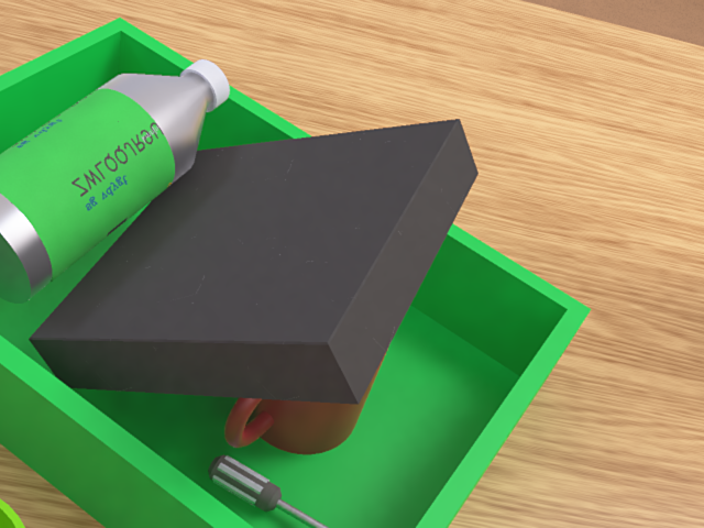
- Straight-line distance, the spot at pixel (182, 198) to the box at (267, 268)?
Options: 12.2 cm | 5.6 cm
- 12.2 cm
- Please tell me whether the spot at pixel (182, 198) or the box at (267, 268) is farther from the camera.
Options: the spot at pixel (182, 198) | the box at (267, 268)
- the spot at pixel (182, 198)
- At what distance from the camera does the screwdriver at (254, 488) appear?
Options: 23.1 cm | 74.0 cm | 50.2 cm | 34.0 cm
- 50.2 cm
